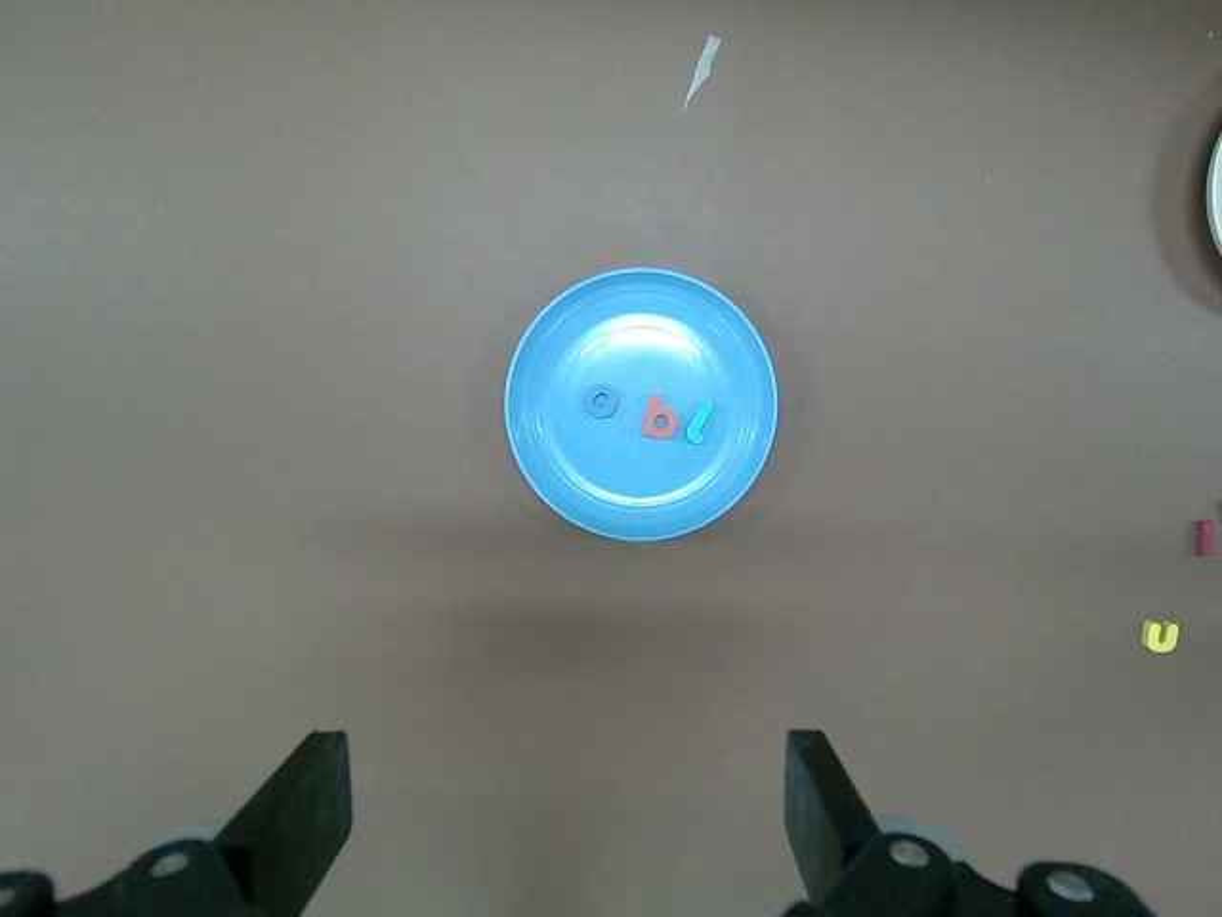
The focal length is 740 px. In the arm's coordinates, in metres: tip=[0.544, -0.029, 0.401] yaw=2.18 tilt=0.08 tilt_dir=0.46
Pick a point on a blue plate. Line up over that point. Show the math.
Blue plate: pixel (642, 381)
Going straight down, the gripper lands at: (609, 461)
Offset right in the picture ~ 0.025 m
Offset up in the picture ~ 0.059 m
Picture right, in the arm's axes = (cos(yaw), sin(yaw)) = (cos(2.18), sin(2.18)) = (-0.572, 0.820)
Picture up, in the arm's axes = (-sin(yaw), cos(yaw)) = (-0.820, -0.572)
Move = offset right * picture right + offset up * picture up = 0.025 * (-0.572, 0.820) + 0.059 * (-0.820, -0.572) = (-0.063, -0.013) m
Goal = tip + move = (0.544, -0.029) + (-0.063, -0.013) = (0.481, -0.042) m
Distance to move = sqrt((-0.063)**2 + (-0.013)**2) = 0.064 m
Already lined up (within 0.02 m)? 0.064 >= 0.02, so no
